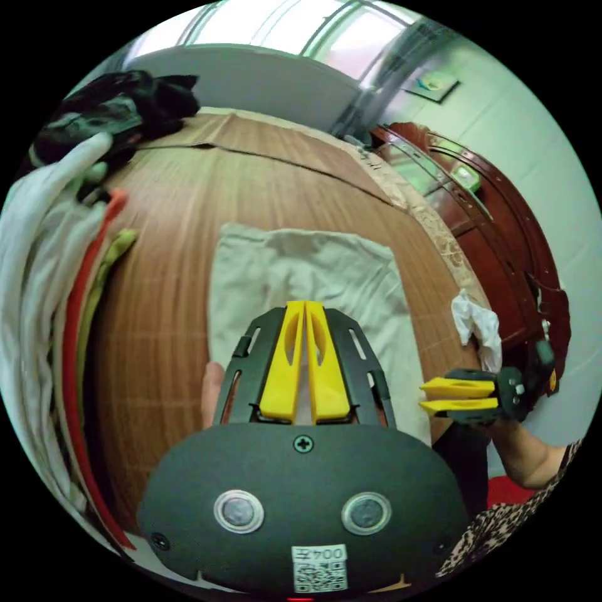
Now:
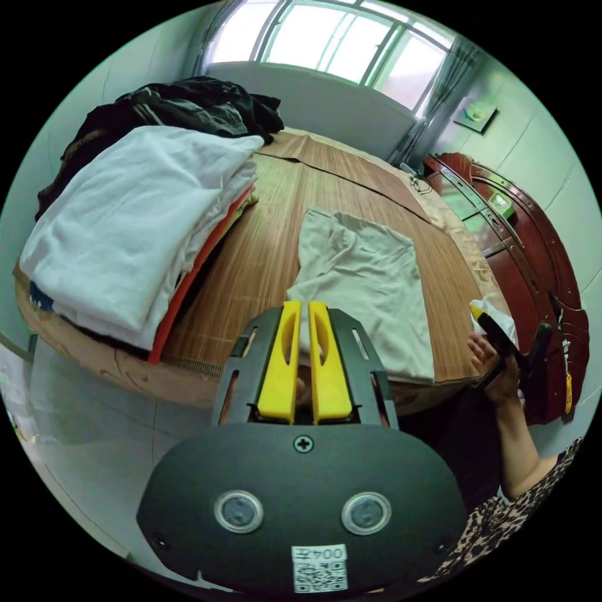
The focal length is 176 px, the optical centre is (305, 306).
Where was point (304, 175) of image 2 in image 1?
[219, 164]
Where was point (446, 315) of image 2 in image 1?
[436, 344]
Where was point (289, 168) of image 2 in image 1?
[198, 158]
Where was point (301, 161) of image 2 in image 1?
[216, 145]
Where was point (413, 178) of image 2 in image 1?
[362, 151]
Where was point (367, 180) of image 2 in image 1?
[313, 160]
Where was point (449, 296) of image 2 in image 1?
[435, 310]
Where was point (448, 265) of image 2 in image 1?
[423, 261]
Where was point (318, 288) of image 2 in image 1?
hidden
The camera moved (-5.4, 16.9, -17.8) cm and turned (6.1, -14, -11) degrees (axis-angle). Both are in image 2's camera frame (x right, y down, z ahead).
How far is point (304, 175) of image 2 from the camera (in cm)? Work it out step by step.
Same point in image 1: (219, 164)
Lens distortion: too large to triangulate
Estimated depth ~ 57.9 cm
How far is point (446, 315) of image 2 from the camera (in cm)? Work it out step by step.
Same point in image 1: (436, 344)
Lens distortion: too large to triangulate
Estimated depth ~ 43.8 cm
